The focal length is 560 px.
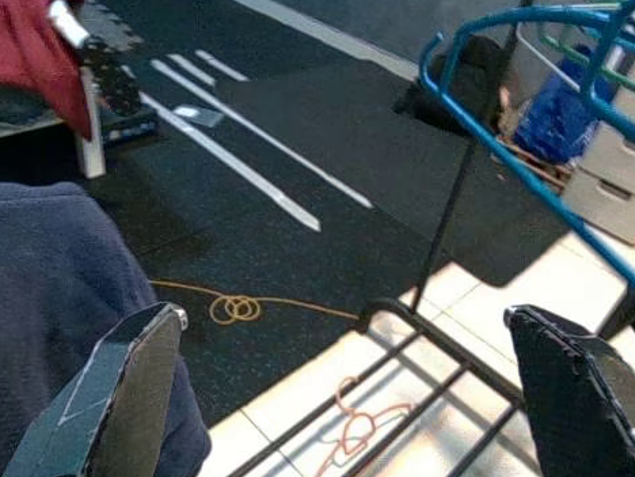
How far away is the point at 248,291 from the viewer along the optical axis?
44.73 inches

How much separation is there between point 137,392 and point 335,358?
3.256 ft

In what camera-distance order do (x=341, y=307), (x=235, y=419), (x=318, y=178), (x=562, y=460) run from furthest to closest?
1. (x=318, y=178)
2. (x=341, y=307)
3. (x=235, y=419)
4. (x=562, y=460)

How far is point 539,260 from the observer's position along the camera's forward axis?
1428mm

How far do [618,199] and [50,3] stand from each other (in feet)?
4.760

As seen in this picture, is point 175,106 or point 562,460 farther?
point 175,106

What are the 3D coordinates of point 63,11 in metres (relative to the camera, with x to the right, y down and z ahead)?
(-0.448, -0.399, 0.976)

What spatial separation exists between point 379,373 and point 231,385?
0.927ft

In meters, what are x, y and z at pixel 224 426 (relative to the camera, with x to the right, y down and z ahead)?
(-0.152, 0.307, 0.899)

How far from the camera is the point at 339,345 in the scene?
1082mm

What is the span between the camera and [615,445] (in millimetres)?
75

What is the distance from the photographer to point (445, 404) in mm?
1025

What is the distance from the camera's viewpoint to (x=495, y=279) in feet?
4.375

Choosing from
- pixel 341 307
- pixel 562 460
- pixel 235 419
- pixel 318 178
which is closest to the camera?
pixel 562 460

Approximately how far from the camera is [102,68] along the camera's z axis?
0.969 meters

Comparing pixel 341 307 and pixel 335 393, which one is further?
pixel 341 307

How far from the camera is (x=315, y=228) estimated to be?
1343 mm

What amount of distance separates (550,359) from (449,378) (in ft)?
3.073

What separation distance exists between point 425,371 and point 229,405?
386 mm

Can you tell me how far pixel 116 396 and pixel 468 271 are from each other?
4.331 ft

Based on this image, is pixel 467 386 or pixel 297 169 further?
pixel 297 169

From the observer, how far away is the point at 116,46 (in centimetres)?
106.7

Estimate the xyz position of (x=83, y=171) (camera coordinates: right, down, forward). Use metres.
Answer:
(-0.560, -0.159, 1.322)
